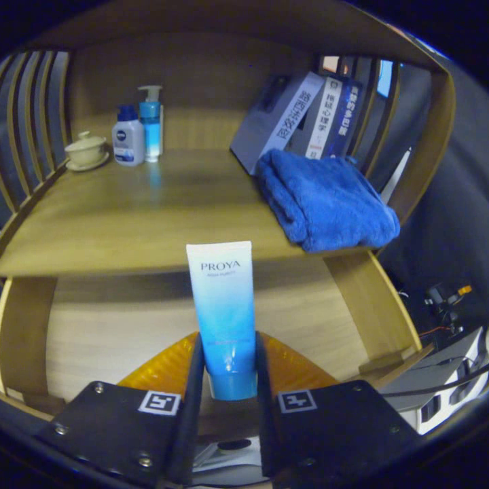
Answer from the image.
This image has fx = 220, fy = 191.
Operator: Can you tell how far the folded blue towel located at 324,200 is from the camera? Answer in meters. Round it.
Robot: 0.22 meters
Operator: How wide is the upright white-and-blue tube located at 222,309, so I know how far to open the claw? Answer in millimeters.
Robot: 33 millimeters
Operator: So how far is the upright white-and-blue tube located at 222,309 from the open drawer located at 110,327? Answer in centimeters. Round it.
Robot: 23 centimeters
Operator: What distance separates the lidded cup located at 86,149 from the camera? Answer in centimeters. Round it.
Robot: 29 centimeters
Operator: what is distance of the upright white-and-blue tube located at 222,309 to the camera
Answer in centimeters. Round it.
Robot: 12 centimeters
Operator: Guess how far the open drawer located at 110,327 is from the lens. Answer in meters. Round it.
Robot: 0.26 meters
